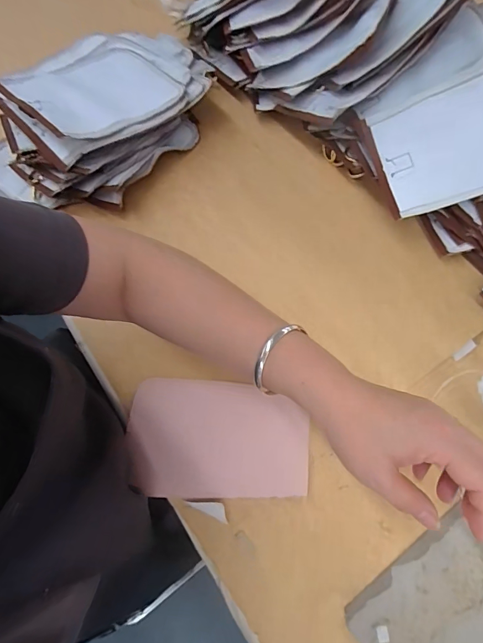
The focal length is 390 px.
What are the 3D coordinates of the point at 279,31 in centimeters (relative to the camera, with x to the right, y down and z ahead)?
(5.0, -35.9, 51.4)

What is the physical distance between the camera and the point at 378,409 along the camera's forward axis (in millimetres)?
240

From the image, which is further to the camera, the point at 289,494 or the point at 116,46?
the point at 116,46

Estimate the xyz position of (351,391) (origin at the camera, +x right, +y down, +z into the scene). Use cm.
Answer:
(7.4, 4.7, 25.1)

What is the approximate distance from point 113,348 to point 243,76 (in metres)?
0.41

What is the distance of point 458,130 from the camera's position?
0.41 metres

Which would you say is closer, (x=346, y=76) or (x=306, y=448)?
(x=306, y=448)

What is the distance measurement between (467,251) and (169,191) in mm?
371

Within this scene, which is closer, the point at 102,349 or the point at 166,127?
the point at 102,349

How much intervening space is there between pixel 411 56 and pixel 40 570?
0.57 meters

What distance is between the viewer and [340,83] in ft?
1.54

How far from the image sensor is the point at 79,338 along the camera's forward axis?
1.444 feet

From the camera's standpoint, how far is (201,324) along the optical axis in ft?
0.97

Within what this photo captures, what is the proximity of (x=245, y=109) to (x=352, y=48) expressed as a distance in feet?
0.56

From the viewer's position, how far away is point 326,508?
1.137 feet

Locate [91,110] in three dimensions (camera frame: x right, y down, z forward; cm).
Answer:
(-16.4, -23.3, 47.4)

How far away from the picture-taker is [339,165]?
1.682 ft

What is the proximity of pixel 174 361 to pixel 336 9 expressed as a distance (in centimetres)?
46.2

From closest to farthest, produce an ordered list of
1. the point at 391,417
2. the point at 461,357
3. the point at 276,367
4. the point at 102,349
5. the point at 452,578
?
the point at 391,417 < the point at 276,367 < the point at 452,578 < the point at 461,357 < the point at 102,349

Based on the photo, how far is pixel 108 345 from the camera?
0.44m

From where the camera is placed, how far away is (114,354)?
17.33 inches

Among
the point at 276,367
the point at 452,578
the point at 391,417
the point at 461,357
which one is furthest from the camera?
the point at 461,357

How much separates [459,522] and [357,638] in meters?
0.13
